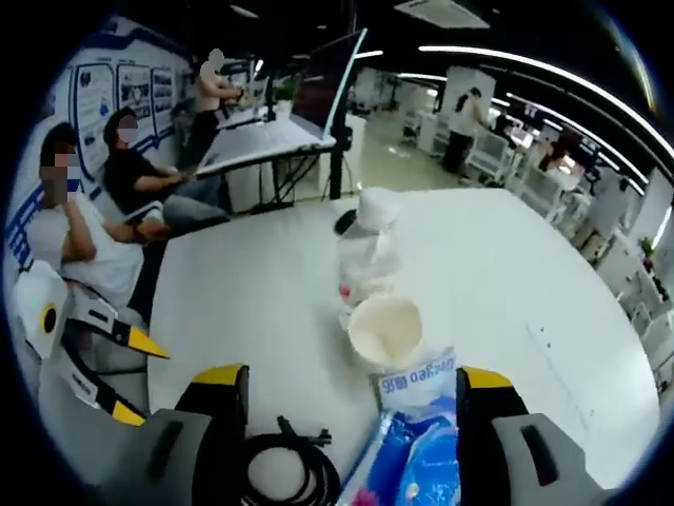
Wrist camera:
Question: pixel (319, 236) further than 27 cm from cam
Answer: Yes

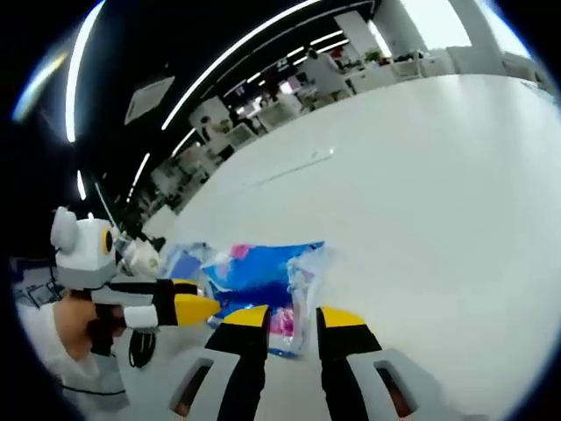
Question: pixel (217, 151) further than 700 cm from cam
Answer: No

